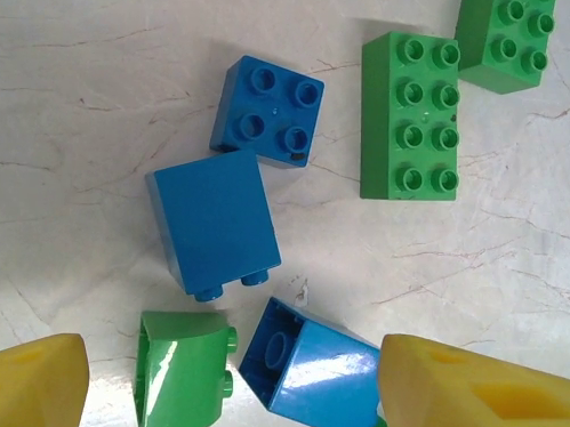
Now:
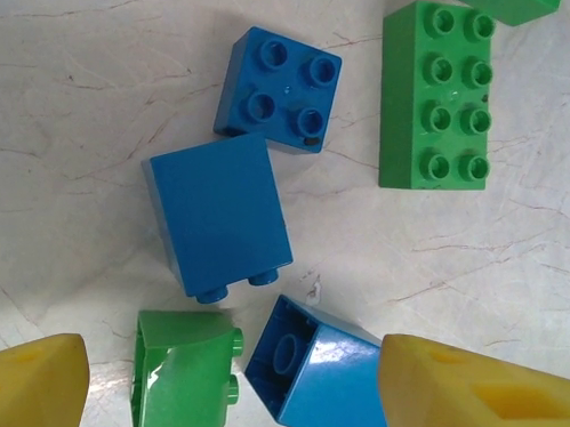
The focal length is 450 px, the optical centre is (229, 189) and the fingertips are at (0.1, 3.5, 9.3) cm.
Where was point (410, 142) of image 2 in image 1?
[387, 157]
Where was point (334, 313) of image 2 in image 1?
[321, 314]
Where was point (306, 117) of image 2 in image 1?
[292, 135]
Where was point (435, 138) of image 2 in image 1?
[409, 154]
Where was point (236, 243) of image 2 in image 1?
[230, 247]
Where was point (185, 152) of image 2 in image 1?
[184, 166]
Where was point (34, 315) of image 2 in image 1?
[47, 315]
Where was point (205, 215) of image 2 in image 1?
[202, 221]
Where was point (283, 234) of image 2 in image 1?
[273, 240]
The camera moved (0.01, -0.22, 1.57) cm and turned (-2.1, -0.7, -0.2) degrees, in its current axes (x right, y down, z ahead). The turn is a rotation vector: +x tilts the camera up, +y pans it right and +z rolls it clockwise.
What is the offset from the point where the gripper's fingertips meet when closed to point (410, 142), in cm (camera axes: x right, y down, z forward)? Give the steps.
Match in image 1: (387, 157)
Lens distortion: small
Without the rotation = (387, 157) rotated by (2.1, 0.7, 0.2) degrees = (394, 141)
Disparity in x = 394 − 410 = -16 px
Pixels from centre = 394 − 229 = 165 px
Depth = (focal length × move right − pixels from centre × move ahead) / disparity = (450 × 0.01 − 165 × 1.57) / (-16) = (4.5 − 259.05) / (-16) = -254.55 / (-16) = 15.9 cm
Right of the camera = (x − centre x) × depth / focal length = (410 − 229) × 15.9 / 450 = 6.4 cm
Down from the camera = (y − centre y) × depth / focal length = (142 − 189) × 15.9 / 450 = -1.7 cm
From the fingertips = (right, down, depth) − fingertips = (6.4, -1.7, 15.9) − (0.1, 3.5, 9.3) = (6.3, -5.2, 6.6) cm
Between the fingers? no
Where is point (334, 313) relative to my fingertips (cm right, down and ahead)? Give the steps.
Match in image 1: (321, 314)
Lens distortion: small
Without the rotation = (321, 314) rotated by (2.1, 0.7, 0.2) degrees = (325, 297)
Disparity in y = 297 − 313 = -16 px
Pixels from centre = 297 − 189 = 108 px
Depth = (focal length × move down − pixels from centre × move ahead) / disparity = (450 × (-0.22) − 108 × 1.57) / (-16) = (-99 − 169.56) / (-16) = -268.56 / (-16) = 16.8 cm
Right of the camera = (x − centre x) × depth / focal length = (334 − 229) × 16.8 / 450 = 3.9 cm
Down from the camera = (y − centre y) × depth / focal length = (313 − 189) × 16.8 / 450 = 4.6 cm
From the fingertips = (right, down, depth) − fingertips = (3.9, 4.6, 16.8) − (0.1, 3.5, 9.3) = (3.8, 1.1, 7.5) cm
Between the fingers? no
